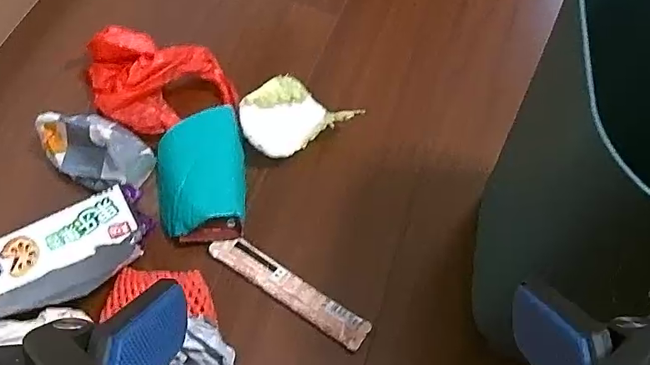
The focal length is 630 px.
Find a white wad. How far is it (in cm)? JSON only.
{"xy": [284, 117], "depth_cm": 60.9}
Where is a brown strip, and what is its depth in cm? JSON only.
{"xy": [290, 293], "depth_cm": 52.3}
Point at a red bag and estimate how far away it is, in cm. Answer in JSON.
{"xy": [143, 77], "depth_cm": 59.4}
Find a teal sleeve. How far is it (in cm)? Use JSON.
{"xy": [200, 181], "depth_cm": 54.1}
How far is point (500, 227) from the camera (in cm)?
47.6
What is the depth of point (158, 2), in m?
0.699
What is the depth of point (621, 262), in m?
0.335
